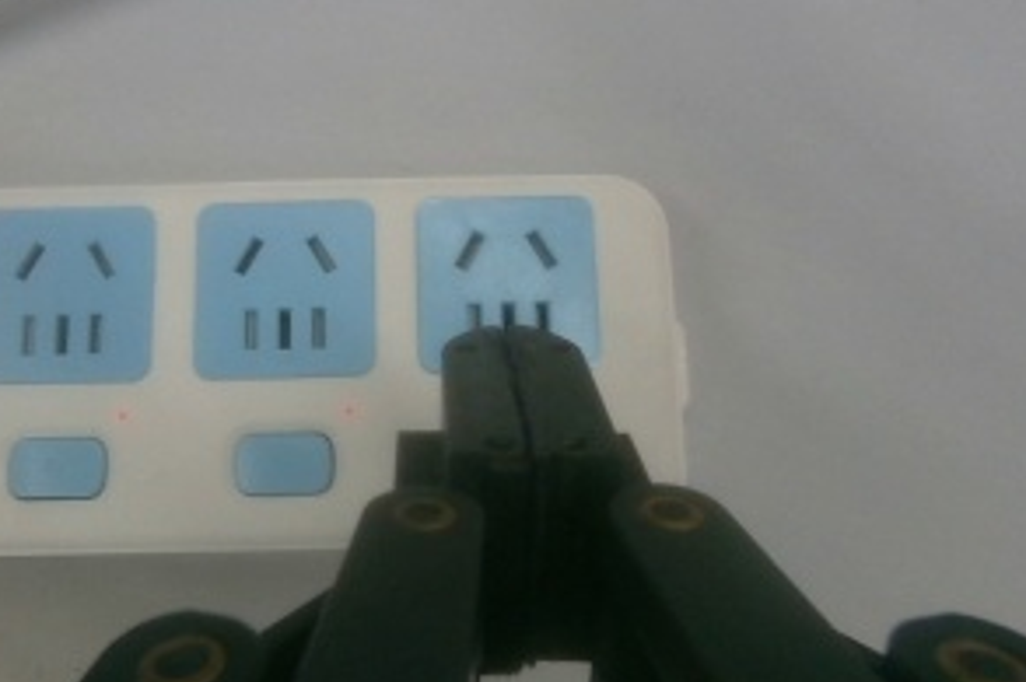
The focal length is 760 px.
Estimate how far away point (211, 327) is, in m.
0.143
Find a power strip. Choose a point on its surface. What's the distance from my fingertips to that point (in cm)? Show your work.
Where the fingertips would meet: pixel (496, 383), depth ≈ 11.2 cm
Power strip: pixel (120, 365), depth ≈ 14.2 cm
Forward = object depth - fingertip depth = 14.2 - 11.2 = 3.0 cm
Right of the fingertips ≈ -6.8 cm
Down from the fingertips ≈ -0.2 cm
Total distance = sqrt(forward^2 + right^2 + down^2) = sqrt(3.0^2 + (-6.8)^2 + (-0.2)^2) = 7.4 cm
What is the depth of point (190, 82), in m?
0.183
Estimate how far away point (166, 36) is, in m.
0.185
